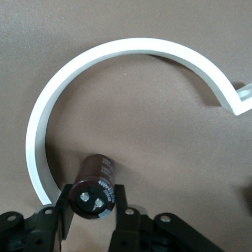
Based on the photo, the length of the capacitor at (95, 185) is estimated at five centimetres.
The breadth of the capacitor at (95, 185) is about three centimetres.
